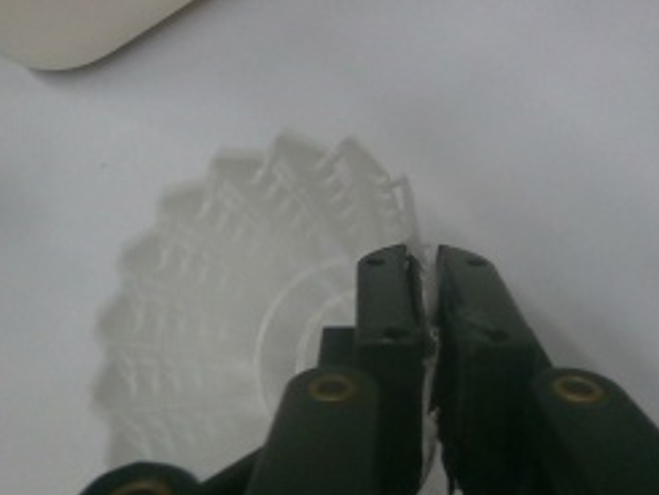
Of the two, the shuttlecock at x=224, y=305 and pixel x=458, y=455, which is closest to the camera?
Pixel x=458, y=455, it seems.

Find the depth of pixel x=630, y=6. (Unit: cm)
Roughly 19.5 centimetres from the viewpoint.

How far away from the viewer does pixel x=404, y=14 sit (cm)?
Somewhere near 20.7 centimetres.

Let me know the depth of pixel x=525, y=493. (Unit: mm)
71 millimetres.

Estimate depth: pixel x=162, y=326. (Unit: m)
About 0.173 metres.

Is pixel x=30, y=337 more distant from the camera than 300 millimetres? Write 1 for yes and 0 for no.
0

